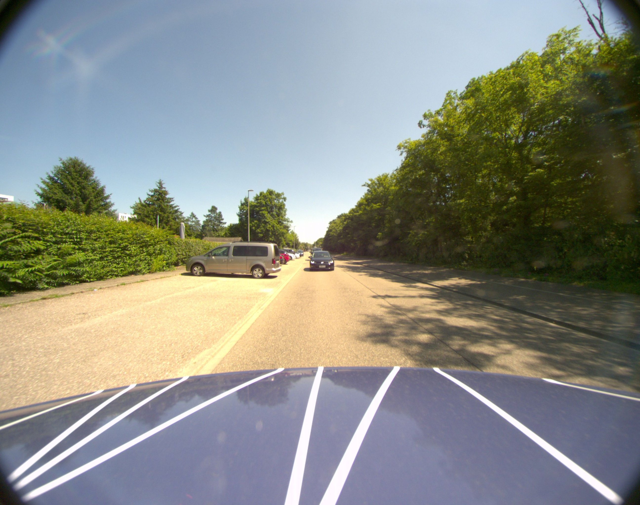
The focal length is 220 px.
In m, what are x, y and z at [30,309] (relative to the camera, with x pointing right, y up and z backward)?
(-7.02, -1.32, -5.43)

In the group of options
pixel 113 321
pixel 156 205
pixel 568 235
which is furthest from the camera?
pixel 156 205

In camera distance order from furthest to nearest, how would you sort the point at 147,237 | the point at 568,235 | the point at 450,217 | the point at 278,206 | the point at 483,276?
the point at 278,206, the point at 450,217, the point at 483,276, the point at 147,237, the point at 568,235

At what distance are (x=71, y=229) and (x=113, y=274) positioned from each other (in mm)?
2337

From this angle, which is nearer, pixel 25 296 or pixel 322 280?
pixel 25 296

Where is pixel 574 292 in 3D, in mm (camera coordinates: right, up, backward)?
(8699, -1273, -7728)

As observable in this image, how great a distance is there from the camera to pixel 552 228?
11.1 metres

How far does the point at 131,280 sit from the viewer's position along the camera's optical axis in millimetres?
9826

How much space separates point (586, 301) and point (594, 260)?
359 centimetres

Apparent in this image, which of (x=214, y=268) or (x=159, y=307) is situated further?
(x=214, y=268)

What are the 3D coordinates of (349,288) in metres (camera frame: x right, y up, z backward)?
(1.15, -1.37, -9.27)

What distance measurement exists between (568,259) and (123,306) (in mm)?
15867

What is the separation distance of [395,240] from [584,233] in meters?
20.0

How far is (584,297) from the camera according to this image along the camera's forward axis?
7043 mm

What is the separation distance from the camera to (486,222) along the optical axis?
51.3ft

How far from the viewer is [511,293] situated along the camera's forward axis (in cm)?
800

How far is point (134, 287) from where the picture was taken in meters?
8.53

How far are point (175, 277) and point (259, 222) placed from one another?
3599cm

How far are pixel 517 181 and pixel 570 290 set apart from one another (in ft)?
23.8

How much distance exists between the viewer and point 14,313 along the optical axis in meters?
5.15

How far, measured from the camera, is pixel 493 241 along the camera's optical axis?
50.2 ft

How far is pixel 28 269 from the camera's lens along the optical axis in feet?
20.0

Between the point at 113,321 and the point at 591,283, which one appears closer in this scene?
the point at 113,321
